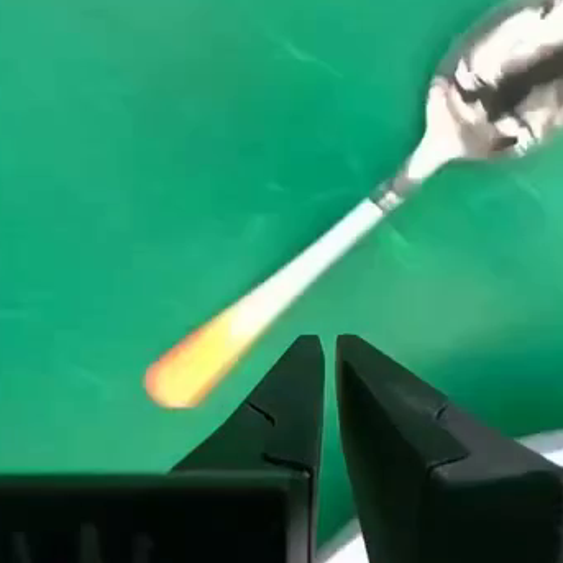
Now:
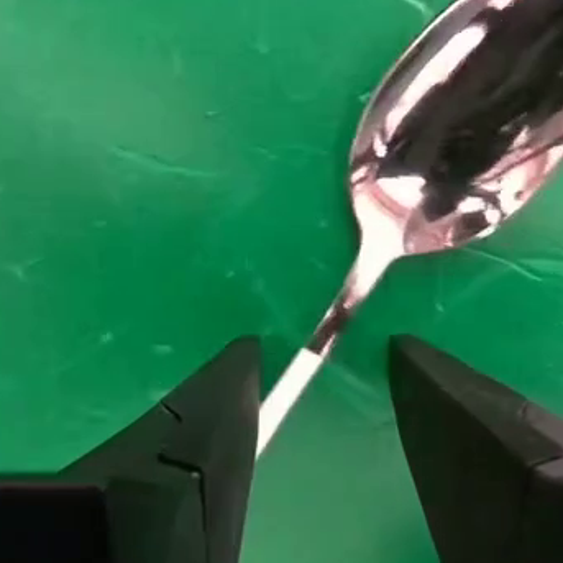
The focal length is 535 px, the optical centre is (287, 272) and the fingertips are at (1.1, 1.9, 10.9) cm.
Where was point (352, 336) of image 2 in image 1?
[405, 209]
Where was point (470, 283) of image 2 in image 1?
[494, 189]
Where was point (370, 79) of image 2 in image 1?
[461, 25]
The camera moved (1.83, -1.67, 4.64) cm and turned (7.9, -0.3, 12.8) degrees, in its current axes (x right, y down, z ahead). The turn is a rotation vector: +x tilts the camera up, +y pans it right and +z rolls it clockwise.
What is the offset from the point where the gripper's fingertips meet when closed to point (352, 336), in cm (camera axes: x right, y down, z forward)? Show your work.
Same point in image 1: (405, 209)
Lens distortion: small
Corrected for the turn = (405, 209) rotated by (-7.9, 0.3, -12.8) degrees = (398, 258)
Shift in y = 258 - 336 = -78 px
Pixels from centre = 258 - 272 = -14 px
Depth = (focal length * move down - pixels from centre * move ahead) / shift = (535 * (-1.67) - (-14) * 4.64) / (-78) = (-893.45 - (-64.96)) / (-78) = -828.49 / (-78) = 10.6 cm
Right of the camera = (x - centre x) * depth / focal length = (352 - 287) * 10.6 / 535 = 1.3 cm
Down from the camera = (y - centre y) * depth / focal length = (336 - 272) * 10.6 / 535 = 1.3 cm
Offset = (right, down, depth) - fingertips = (1.3, 1.3, 10.6) - (1.1, 1.9, 10.9) = (0.2, -0.6, -0.3) cm
Is that point where the fingertips would close? yes
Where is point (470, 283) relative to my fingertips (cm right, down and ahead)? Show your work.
Same point in image 1: (494, 189)
Lens distortion: small
Corrected for the turn = (494, 189) rotated by (-7.9, 0.3, -12.8) degrees = (479, 219)
Shift in y = 219 - 283 = -64 px
Pixels from centre = 219 - 272 = -53 px
Depth = (focal length * move down - pixels from centre * move ahead) / shift = (535 * (-1.67) - (-53) * 4.64) / (-64) = (-893.45 - (-245.92)) / (-64) = -647.53 / (-64) = 10.1 cm
Right of the camera = (x - centre x) * depth / focal length = (470 - 287) * 10.1 / 535 = 3.5 cm
Down from the camera = (y - centre y) * depth / focal length = (283 - 272) * 10.1 / 535 = 0.2 cm
Offset = (right, down, depth) - fingertips = (3.5, 0.2, 10.1) - (1.1, 1.9, 10.9) = (2.4, -1.7, -0.8) cm
Is that point where the fingertips would close? no
